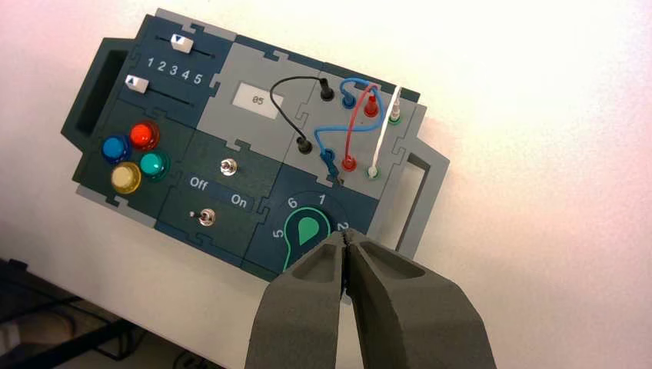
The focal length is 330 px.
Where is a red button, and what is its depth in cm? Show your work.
Location: (143, 136)
Edge pixels: (144, 121), (144, 150)
Span in pixels = 150 - 121 = 29 px
Real span ≈ 3.1 cm
Distance from the camera = focal length * real span / span in pixels = 330 * 3.1 / 29 = 35.3 cm
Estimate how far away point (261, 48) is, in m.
0.339
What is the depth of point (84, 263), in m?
0.422
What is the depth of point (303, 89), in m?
0.328
